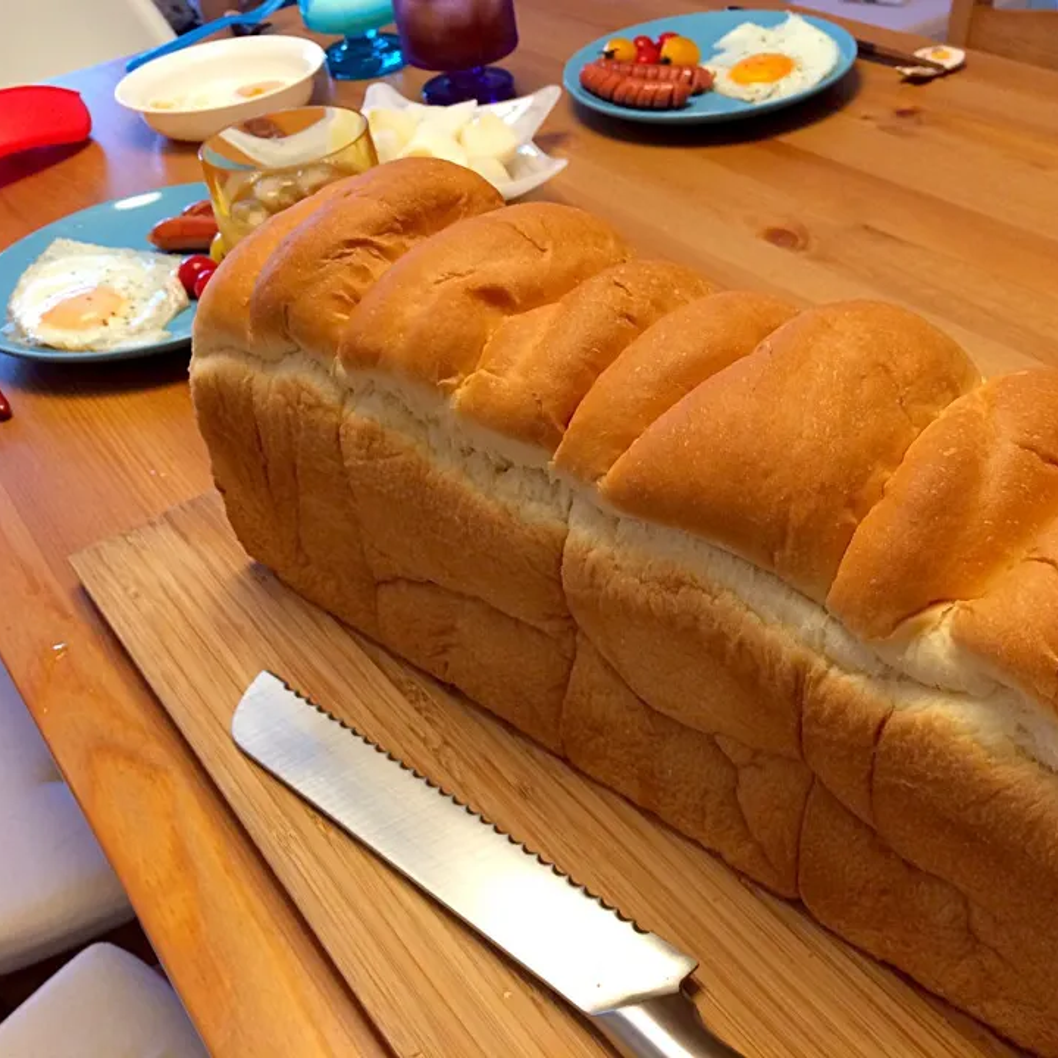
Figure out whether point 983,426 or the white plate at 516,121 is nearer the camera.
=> point 983,426
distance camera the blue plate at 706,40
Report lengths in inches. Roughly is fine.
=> 48 in
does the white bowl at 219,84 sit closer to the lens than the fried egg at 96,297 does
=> nope
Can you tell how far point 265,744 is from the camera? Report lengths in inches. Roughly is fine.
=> 30 in
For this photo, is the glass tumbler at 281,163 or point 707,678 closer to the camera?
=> point 707,678
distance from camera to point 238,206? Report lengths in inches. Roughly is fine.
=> 38 in
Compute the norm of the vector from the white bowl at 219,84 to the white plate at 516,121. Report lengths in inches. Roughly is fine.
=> 10 in
